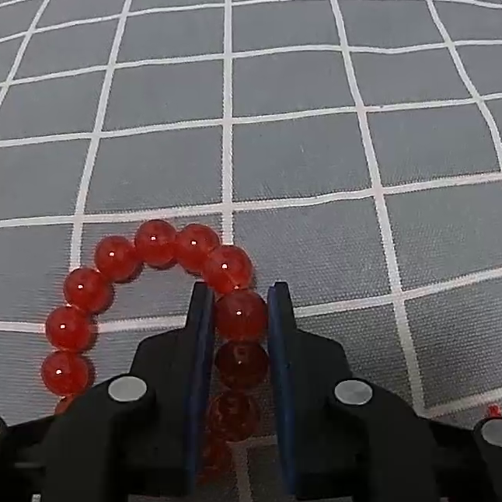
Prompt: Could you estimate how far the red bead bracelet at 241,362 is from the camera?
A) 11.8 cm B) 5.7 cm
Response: A)

